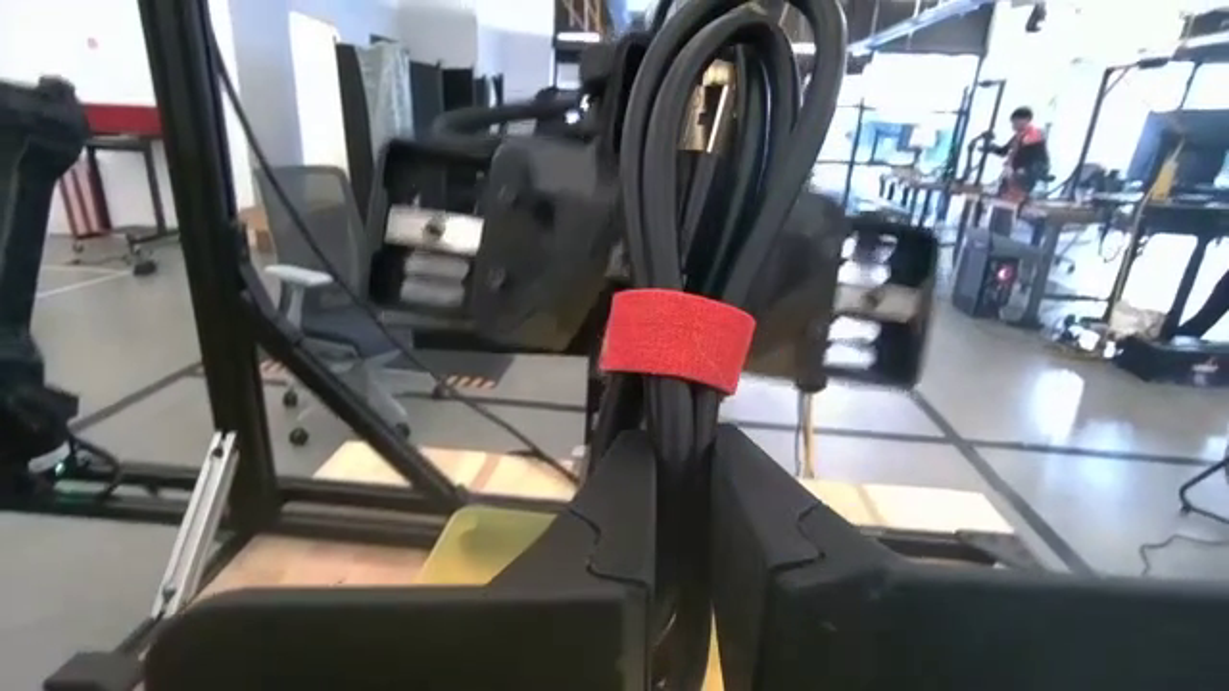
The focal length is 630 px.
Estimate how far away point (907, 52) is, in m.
5.044
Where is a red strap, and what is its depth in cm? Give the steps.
Pixel: (676, 336)
Opposite edges: (606, 325), (748, 351)
Size in the image = √((748 - 606)² + (351 - 325)²) = 144 px
Physical size ≈ 2.3 cm
Distance = focal length · physical size / size in the image = 630 · 2.3 / 144 = 10.1 cm
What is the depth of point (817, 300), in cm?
19.1
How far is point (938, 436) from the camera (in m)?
2.748
